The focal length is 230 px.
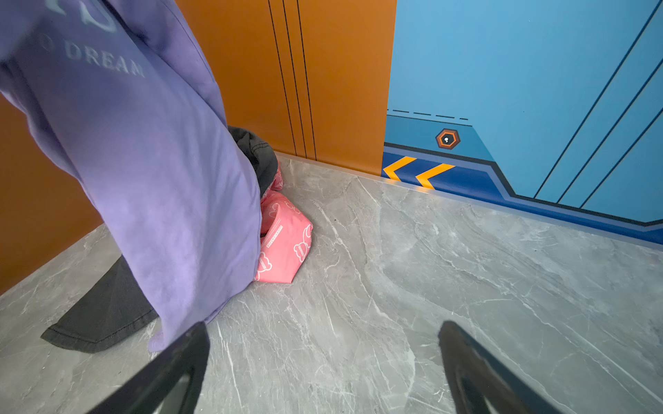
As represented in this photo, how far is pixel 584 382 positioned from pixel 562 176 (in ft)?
1.065

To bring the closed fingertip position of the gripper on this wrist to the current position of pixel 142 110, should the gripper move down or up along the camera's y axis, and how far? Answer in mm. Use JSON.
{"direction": "up", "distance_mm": 127}

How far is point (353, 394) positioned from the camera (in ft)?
0.979

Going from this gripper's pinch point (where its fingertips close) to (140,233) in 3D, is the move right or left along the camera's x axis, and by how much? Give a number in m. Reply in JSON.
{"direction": "left", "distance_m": 0.185}

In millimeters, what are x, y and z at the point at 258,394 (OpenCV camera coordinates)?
(-87, 241, 307)

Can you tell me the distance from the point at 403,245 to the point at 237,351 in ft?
1.081

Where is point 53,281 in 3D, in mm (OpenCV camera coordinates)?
(-546, 154, 467)

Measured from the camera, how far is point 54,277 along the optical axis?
1.554 ft

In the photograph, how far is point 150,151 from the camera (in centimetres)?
22.3

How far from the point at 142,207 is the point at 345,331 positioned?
303mm

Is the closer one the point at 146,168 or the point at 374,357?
the point at 146,168

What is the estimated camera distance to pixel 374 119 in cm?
55.2

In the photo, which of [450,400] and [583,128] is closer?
[450,400]

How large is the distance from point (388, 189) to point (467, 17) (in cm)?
32.6

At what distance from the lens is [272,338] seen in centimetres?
35.4

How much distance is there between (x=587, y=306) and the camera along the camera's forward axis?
0.345 metres

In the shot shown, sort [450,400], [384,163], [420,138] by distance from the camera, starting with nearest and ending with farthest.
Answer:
[450,400] → [420,138] → [384,163]

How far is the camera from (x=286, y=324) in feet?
1.205

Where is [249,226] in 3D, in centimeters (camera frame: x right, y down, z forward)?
(-11.4, 3.7, 35.3)

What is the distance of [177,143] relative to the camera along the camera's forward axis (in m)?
0.239

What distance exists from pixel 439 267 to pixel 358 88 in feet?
1.273

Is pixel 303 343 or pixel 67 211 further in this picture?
pixel 67 211

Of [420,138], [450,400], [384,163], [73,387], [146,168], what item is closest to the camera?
[146,168]

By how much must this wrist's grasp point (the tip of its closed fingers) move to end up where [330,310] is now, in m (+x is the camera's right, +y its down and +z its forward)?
(0.012, 0.116, 0.282)

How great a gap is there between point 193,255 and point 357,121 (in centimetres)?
45.3

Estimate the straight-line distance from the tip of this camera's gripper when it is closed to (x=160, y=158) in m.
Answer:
0.229

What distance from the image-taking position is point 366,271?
0.419 m
